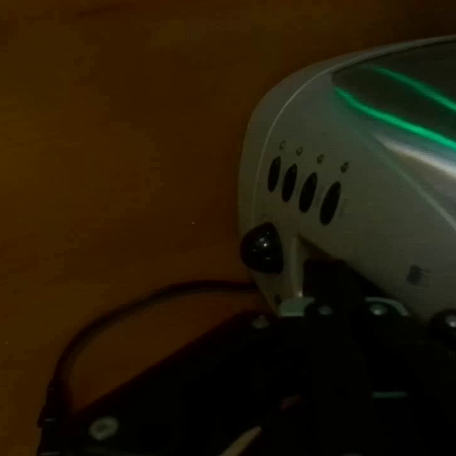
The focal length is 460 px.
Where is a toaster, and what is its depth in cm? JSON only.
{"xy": [380, 228], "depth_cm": 15.7}
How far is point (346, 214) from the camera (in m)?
0.171
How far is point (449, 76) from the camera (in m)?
0.197
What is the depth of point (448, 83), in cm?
19.2
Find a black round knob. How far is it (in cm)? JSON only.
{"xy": [263, 247], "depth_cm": 21.2}
